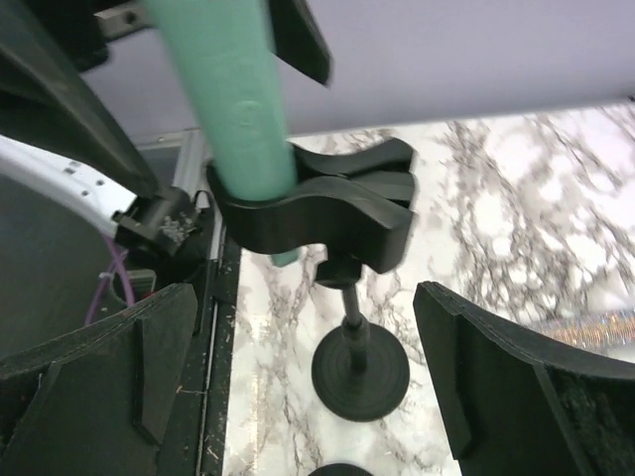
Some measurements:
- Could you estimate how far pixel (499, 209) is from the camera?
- 54.2 cm, roughly.
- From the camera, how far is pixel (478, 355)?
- 9.1 cm, roughly.
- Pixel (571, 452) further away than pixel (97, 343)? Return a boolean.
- False
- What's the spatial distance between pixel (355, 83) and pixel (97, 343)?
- About 62.3 cm apart.
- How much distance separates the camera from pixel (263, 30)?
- Approximately 11.6 cm.
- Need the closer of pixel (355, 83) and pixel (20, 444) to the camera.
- It's pixel (20, 444).
